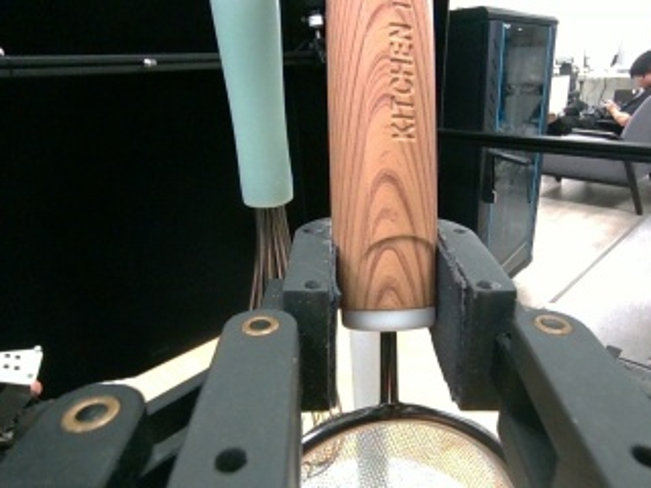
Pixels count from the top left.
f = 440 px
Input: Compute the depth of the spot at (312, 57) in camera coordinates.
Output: 1354 millimeters.
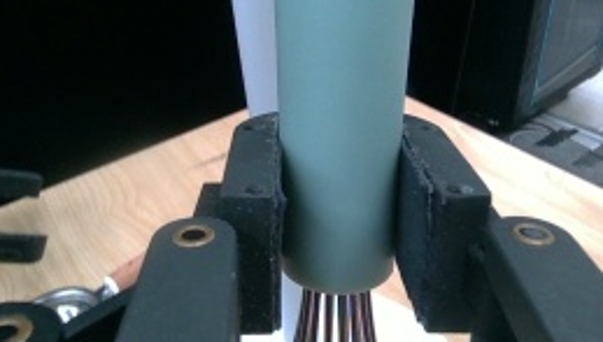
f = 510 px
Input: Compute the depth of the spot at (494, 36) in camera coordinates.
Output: 1461 millimeters.
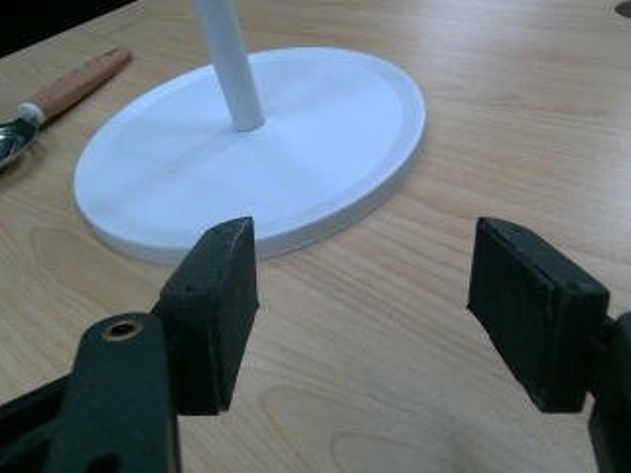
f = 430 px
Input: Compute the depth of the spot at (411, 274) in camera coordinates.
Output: 173 millimeters.
